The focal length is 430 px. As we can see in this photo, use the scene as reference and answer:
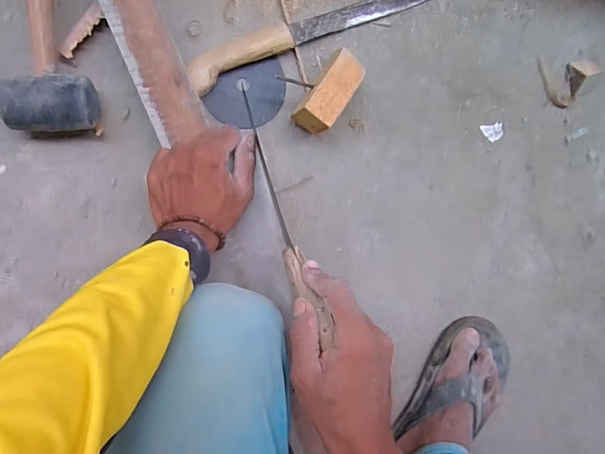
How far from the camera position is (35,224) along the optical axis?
486mm

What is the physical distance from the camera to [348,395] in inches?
12.38

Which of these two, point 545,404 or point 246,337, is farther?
point 545,404

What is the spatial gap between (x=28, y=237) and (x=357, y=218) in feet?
1.32

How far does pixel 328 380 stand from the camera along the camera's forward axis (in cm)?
31.9

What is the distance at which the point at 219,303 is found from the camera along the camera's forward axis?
334 mm

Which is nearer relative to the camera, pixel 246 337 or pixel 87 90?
pixel 246 337

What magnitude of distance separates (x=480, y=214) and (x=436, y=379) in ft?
0.75

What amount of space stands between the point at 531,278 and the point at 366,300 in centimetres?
24.1

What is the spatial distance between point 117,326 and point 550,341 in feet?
1.98

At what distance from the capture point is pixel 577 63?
59.1 centimetres

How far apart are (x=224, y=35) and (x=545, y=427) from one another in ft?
2.28

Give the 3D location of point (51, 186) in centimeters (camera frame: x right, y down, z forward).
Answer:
(-29.4, -4.7, 48.7)

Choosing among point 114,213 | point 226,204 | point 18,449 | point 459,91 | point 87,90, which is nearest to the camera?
point 18,449

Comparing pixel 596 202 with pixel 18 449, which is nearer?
pixel 18 449

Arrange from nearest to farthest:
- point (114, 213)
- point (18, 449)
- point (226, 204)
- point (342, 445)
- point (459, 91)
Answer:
point (18, 449) < point (342, 445) < point (226, 204) < point (114, 213) < point (459, 91)

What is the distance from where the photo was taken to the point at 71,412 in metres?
0.21

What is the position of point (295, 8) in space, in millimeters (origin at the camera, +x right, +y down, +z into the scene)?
(-9, -273, 531)

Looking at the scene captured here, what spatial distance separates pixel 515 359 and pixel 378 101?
409 mm

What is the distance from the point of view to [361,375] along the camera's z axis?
315 mm

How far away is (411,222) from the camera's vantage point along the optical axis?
57.7 centimetres

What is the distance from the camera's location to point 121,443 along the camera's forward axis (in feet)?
0.97

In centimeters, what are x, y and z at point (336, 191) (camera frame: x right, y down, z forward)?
(4.3, -4.6, 55.3)
